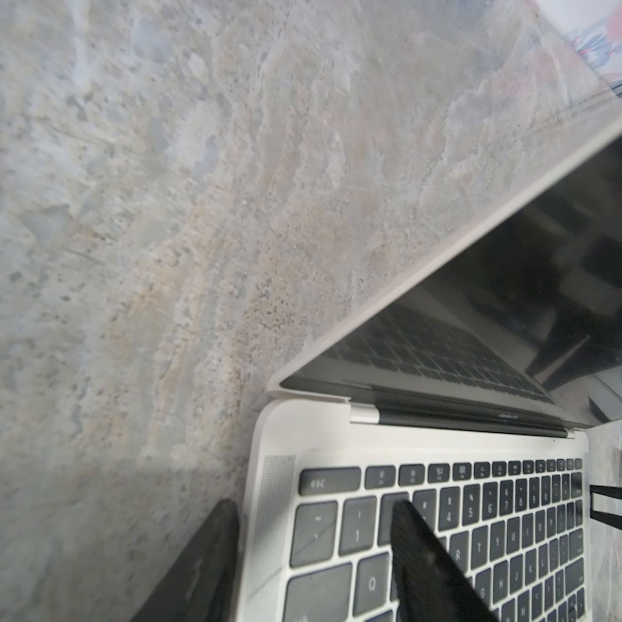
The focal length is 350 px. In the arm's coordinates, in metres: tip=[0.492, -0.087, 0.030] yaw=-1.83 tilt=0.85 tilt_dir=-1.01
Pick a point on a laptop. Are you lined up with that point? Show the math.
Laptop: at (570, 318)
Going straight down, the gripper lands at: (296, 501)
Gap right in the picture ~ 0.046 m
Gap up in the picture ~ 0.048 m
Picture right, in the arm's axes = (cos(yaw), sin(yaw)) = (cos(-1.83), sin(-1.83)) = (-0.256, -0.967)
Picture up, in the arm's axes = (-sin(yaw), cos(yaw)) = (0.967, -0.256)
Move = gap right * picture right + gap up * picture up = 0.046 * (-0.256, -0.967) + 0.048 * (0.967, -0.256) = (0.035, -0.057) m
Target = tip + move = (0.492, -0.087) + (0.035, -0.057) = (0.527, -0.144) m
Length of the move = sqrt(0.035**2 + (-0.057)**2) = 0.067 m
Lined up (within 0.02 m)? 0.067 >= 0.02, so no
